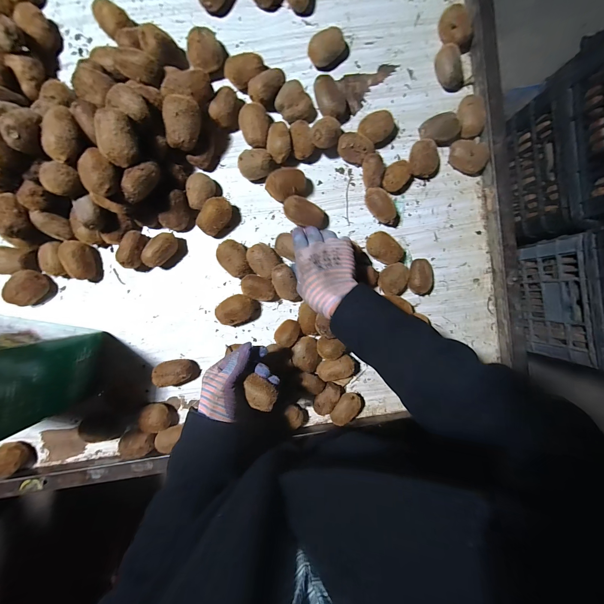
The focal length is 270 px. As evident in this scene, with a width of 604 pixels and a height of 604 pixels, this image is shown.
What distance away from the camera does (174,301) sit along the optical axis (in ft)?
1.647

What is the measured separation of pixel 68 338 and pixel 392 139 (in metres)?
0.635

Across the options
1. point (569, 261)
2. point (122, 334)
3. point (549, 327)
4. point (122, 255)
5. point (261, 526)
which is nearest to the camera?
point (261, 526)

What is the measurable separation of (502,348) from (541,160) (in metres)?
0.480

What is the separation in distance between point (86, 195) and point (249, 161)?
9.95 inches

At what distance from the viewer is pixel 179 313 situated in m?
0.504

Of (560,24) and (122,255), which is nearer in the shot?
(122,255)

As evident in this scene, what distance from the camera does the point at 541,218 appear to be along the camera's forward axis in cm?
66.9

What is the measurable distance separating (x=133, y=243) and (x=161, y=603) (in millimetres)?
443

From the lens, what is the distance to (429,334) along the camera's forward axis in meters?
0.337

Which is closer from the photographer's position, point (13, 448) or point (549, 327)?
point (13, 448)

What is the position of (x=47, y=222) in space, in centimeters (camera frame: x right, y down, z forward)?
(-40.8, -12.8, 43.7)

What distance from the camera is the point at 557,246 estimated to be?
0.661m

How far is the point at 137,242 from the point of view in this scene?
45.6 cm

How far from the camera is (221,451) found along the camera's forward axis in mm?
335

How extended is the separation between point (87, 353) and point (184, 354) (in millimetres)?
151

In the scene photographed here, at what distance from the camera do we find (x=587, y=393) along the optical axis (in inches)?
55.81

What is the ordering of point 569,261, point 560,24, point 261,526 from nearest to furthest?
point 261,526 → point 569,261 → point 560,24

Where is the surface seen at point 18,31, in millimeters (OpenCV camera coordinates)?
(-438, -418, 420)

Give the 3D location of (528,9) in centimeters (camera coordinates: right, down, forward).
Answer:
(101.0, -130.4, 121.2)

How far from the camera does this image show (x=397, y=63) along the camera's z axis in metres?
0.491

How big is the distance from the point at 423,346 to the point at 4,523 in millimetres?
2195

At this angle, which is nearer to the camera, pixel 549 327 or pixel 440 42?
pixel 440 42
